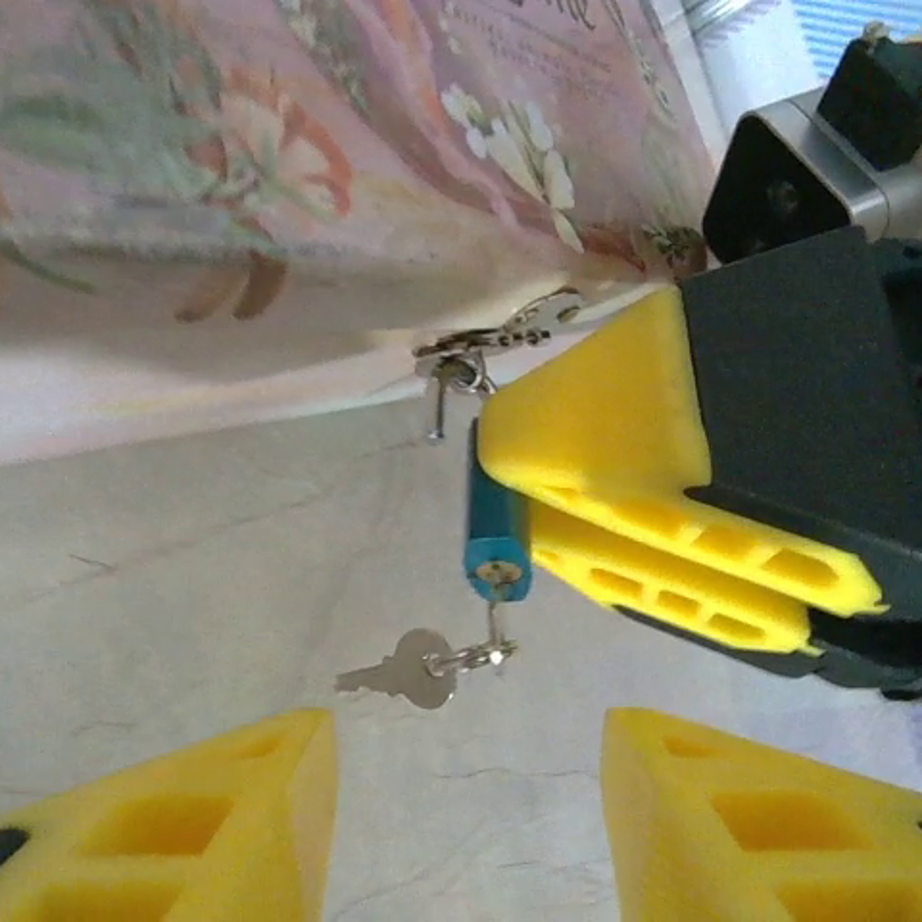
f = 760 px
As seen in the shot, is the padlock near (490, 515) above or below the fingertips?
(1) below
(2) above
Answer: (2)
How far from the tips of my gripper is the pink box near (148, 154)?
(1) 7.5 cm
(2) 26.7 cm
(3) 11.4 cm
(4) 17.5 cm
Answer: (1)
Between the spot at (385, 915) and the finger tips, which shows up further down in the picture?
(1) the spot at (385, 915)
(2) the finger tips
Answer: (1)
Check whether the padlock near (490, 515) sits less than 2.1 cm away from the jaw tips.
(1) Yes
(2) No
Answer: (2)
